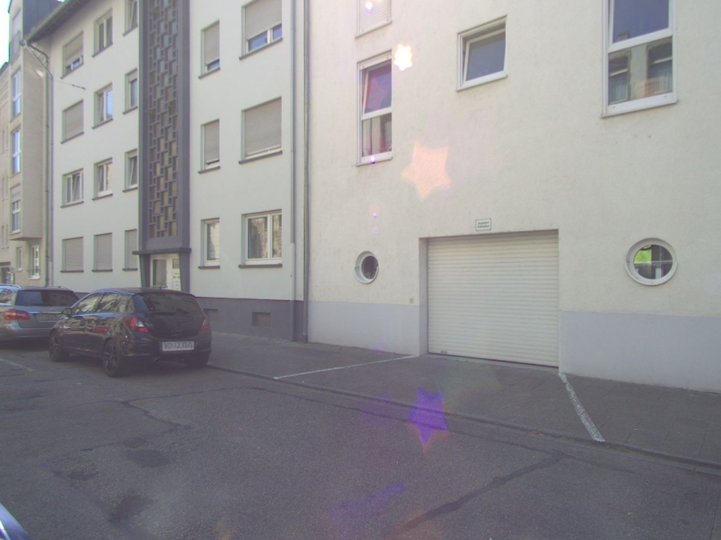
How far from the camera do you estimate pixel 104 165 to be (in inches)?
752

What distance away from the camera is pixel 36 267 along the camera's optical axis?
24556 mm

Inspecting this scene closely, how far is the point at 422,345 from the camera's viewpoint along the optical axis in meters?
9.50

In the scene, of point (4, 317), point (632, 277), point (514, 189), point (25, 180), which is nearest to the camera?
point (632, 277)

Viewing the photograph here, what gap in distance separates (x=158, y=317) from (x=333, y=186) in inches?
187

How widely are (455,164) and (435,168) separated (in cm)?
43

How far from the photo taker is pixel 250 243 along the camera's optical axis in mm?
13454

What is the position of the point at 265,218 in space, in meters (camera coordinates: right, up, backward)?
(-2.59, 1.36, -13.19)

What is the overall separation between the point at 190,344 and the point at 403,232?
4.47m

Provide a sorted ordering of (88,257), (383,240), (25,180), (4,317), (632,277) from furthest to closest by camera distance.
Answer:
(25,180) → (88,257) → (4,317) → (383,240) → (632,277)

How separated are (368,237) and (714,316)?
6.16 meters

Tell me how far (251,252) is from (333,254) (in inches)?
139

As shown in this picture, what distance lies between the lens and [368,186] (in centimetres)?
1029

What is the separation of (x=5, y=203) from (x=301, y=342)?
26726 mm

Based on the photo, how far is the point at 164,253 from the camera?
622 inches

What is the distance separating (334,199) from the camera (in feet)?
35.9

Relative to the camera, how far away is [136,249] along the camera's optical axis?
17.2m

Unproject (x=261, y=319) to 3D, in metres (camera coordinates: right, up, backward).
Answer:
(-2.62, -1.28, -12.79)

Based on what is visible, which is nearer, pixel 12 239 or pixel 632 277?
pixel 632 277

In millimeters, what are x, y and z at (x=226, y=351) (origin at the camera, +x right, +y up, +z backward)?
(-2902, -1711, -10488)

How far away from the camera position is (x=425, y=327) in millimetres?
9536

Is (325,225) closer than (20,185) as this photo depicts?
Yes
